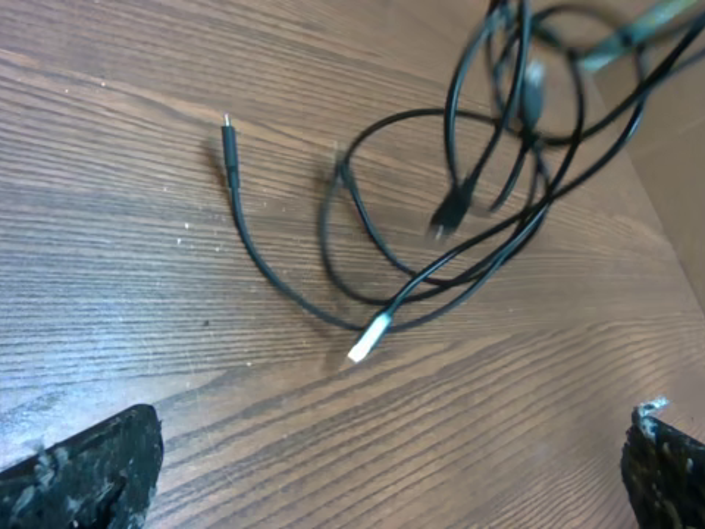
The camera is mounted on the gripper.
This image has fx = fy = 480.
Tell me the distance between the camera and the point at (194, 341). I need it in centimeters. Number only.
24.1
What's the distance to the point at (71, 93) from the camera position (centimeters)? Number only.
25.5
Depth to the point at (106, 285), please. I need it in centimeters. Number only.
22.7
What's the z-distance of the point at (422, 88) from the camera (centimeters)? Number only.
48.3
